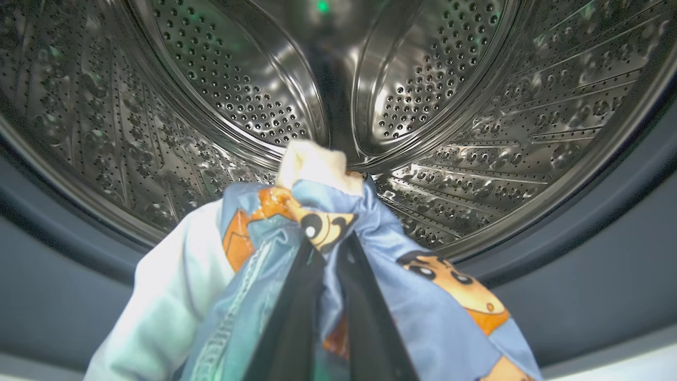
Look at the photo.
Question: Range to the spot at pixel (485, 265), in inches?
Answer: ~7.1 in

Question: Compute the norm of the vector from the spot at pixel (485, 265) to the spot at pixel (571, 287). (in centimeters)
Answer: ~5.5 cm

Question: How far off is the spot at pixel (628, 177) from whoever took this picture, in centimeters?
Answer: ~11.7 cm

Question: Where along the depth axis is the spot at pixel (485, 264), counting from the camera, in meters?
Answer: ~0.180 m

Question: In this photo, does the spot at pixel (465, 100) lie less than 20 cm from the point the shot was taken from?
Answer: no

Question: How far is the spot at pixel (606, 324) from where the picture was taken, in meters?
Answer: ~0.108 m

